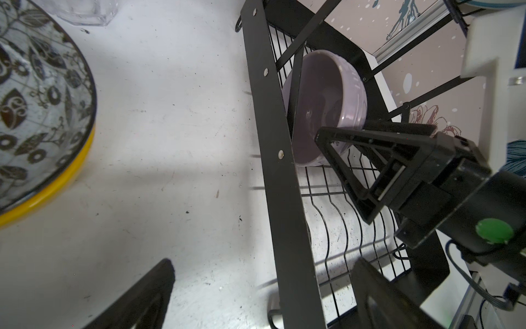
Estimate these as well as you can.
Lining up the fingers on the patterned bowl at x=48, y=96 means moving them 12.5 centimetres left and 7.0 centimetres up.
